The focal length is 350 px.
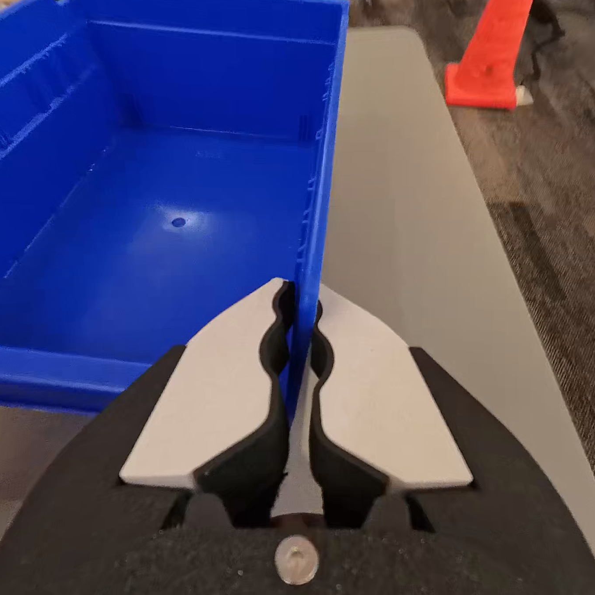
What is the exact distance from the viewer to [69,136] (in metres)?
0.270

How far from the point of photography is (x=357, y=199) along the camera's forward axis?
0.337 meters

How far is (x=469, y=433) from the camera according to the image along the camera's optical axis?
0.070m

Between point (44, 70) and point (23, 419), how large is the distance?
233mm

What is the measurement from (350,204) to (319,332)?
0.847 ft

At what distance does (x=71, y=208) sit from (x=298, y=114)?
20.0 cm

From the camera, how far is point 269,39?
281mm

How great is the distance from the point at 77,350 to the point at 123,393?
151 millimetres

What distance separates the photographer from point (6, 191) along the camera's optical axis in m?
0.223

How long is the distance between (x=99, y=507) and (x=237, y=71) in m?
0.328

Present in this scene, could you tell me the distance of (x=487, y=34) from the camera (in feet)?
4.828

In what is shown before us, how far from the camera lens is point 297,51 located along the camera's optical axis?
11.21 inches

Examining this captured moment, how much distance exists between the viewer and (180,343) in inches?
8.14

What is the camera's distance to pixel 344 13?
25.4 centimetres

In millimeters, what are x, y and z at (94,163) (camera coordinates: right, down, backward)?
(-166, -109, -299)

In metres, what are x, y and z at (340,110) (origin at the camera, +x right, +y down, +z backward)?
(0.051, -0.215, -0.421)

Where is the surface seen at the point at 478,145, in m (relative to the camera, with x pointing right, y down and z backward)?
(0.733, -0.608, -1.453)
